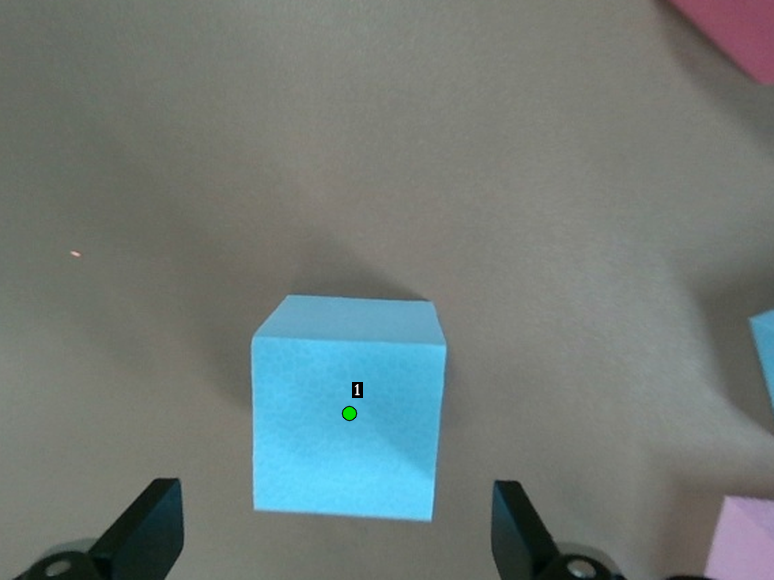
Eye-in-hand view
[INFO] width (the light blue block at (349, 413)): 56 millimeters.
